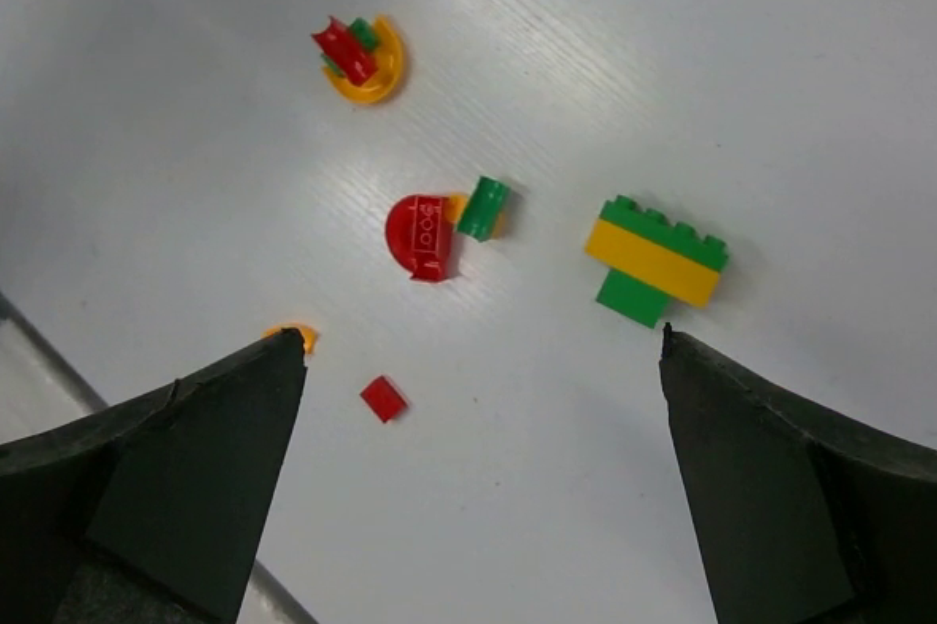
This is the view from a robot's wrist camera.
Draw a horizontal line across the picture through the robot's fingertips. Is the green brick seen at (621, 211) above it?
yes
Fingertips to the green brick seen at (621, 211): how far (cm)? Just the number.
17.3
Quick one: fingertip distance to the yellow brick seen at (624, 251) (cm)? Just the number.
16.9
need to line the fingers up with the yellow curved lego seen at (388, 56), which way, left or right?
left
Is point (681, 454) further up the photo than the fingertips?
no
